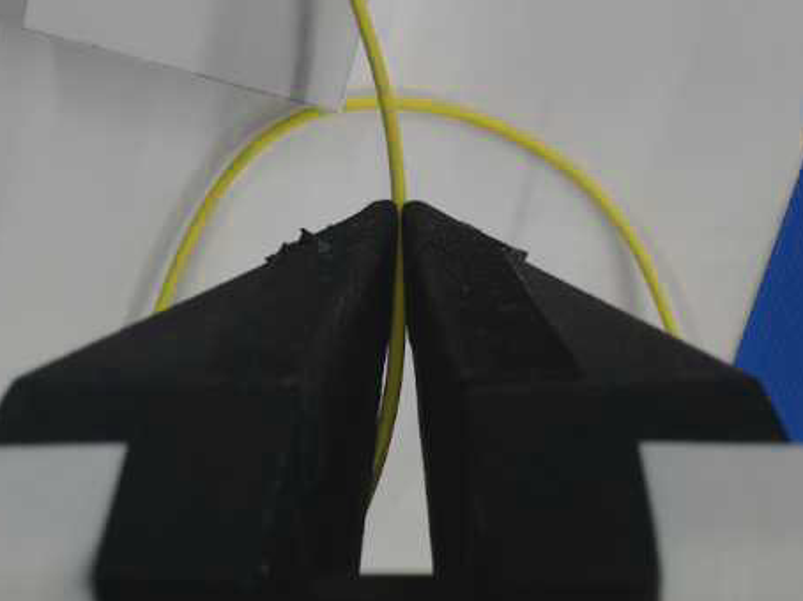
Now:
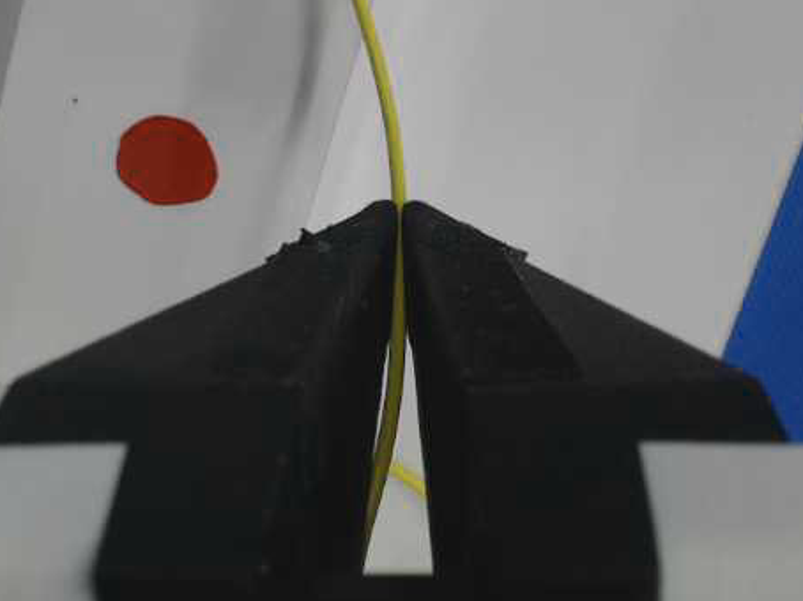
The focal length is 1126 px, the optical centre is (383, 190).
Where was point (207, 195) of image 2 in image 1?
out of view
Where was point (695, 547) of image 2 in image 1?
on the gripper
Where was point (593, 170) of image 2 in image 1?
out of view
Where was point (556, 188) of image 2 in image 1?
out of view
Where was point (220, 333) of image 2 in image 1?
on the gripper
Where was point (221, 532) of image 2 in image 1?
on the gripper
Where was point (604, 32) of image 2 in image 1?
out of view
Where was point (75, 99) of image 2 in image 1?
out of view
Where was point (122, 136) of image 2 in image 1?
out of view
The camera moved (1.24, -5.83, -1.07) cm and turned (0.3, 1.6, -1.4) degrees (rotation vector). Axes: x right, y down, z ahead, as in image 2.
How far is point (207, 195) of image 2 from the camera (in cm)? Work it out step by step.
Same point in image 1: out of view, so can't triangulate
Depth ≈ 18.7 cm
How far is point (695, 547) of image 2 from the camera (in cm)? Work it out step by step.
Same point in image 1: it moves with the camera, so can't triangulate
Depth ≈ 6.4 cm
